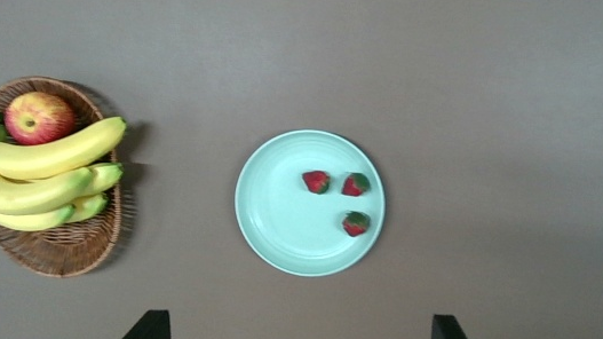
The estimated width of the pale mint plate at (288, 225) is 7.9 inches.
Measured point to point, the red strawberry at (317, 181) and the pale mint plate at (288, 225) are 3.3 inches apart.
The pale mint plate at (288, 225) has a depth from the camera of 24.4 inches.
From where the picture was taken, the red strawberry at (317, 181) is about 22.9 inches away.
